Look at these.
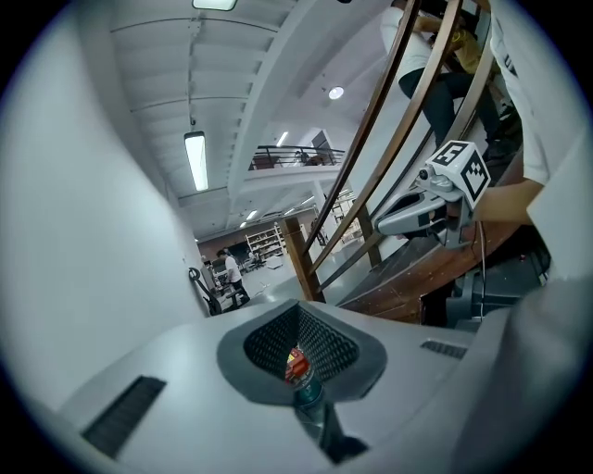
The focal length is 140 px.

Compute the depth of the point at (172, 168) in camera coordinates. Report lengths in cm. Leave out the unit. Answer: 149.9
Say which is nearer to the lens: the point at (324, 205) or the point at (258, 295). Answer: point at (324, 205)
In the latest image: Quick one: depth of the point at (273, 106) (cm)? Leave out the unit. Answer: 107.6
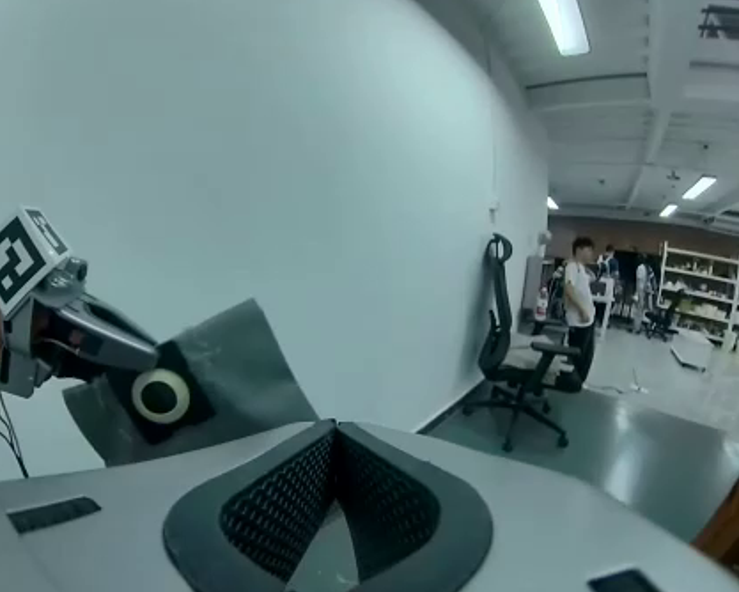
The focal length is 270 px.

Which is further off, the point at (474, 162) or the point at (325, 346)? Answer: point at (474, 162)
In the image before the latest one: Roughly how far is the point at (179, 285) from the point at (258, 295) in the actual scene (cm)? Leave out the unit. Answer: 210.9
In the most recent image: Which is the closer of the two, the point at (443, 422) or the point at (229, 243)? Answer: point at (229, 243)
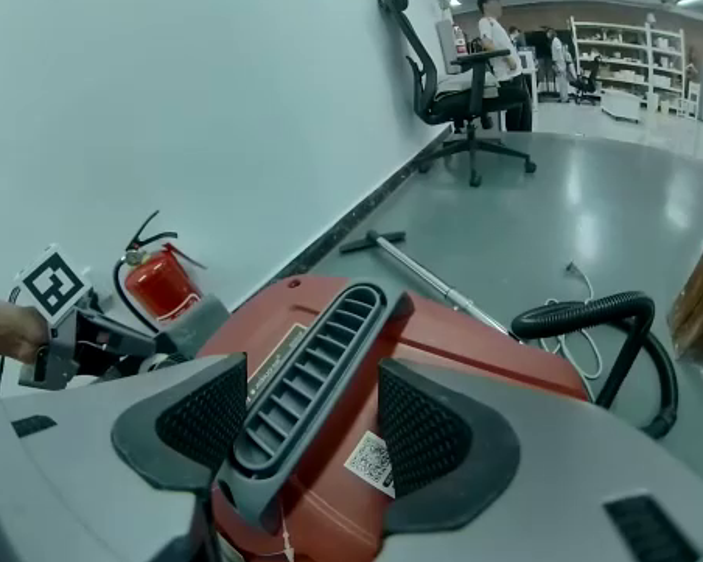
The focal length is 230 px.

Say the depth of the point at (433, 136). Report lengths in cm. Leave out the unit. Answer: 160.6
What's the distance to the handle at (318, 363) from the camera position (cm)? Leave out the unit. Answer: 10.3
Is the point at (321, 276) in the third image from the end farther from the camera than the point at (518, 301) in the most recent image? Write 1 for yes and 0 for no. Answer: 1
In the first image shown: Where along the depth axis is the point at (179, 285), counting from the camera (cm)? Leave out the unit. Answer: 116.4
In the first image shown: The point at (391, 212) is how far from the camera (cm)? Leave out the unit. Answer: 20.7
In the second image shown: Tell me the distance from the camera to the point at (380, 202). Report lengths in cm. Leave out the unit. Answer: 87.8
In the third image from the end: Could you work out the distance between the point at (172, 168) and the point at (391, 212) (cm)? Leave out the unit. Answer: 249.7
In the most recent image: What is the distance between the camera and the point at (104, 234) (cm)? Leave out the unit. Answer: 34.7
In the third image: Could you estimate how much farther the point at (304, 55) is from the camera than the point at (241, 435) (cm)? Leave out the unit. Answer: 50.2
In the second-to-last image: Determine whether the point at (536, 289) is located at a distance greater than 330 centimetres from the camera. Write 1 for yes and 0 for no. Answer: 0
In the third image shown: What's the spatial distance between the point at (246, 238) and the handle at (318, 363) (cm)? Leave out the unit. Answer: 66.6
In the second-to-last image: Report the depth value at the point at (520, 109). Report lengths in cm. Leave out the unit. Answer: 183.6
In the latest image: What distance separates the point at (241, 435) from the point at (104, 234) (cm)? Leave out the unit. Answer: 59.0
